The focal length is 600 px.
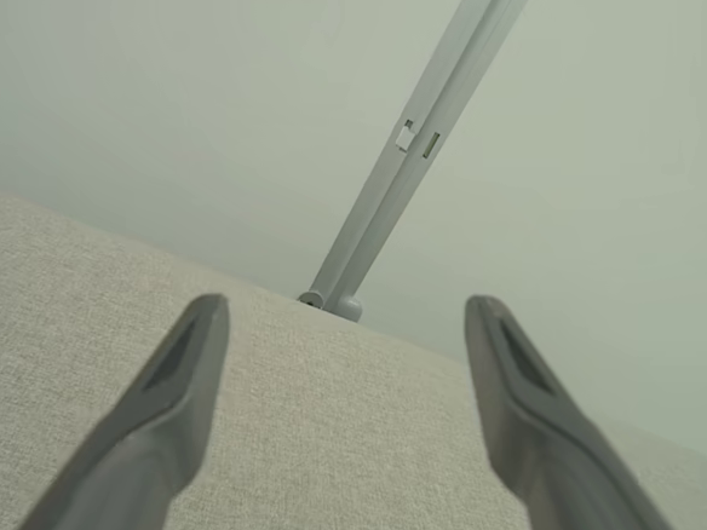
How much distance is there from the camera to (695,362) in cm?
97.7

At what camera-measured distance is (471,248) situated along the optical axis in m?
0.84

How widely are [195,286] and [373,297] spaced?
17.74 inches

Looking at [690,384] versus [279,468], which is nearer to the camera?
[279,468]

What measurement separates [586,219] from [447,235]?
7.73 inches

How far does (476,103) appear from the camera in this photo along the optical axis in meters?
0.75

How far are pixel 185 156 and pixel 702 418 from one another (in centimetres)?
95.6

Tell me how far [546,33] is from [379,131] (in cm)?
22.9

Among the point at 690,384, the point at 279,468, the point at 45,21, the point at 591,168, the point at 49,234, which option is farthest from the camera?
the point at 690,384

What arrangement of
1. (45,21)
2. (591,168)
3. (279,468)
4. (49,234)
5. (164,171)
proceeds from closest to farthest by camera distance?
(279,468) → (49,234) → (45,21) → (164,171) → (591,168)

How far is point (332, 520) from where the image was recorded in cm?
29.5

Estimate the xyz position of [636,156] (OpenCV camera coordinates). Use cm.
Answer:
(37.7, -14.5, 80.7)

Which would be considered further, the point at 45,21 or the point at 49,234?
the point at 45,21

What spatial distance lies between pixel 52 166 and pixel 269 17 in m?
0.32

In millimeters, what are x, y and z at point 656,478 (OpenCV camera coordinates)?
(274, 193, 535)

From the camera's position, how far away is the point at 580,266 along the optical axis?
2.867 feet

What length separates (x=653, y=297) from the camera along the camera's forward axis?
91.0 cm

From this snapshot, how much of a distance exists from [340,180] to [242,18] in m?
0.22

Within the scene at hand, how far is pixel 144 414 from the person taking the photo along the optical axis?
76 millimetres

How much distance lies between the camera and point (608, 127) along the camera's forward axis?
30.94 inches

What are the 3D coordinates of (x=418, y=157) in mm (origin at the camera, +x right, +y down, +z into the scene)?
(84, -139, 776)

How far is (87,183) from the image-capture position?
0.72m

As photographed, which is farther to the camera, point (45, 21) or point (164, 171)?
point (164, 171)
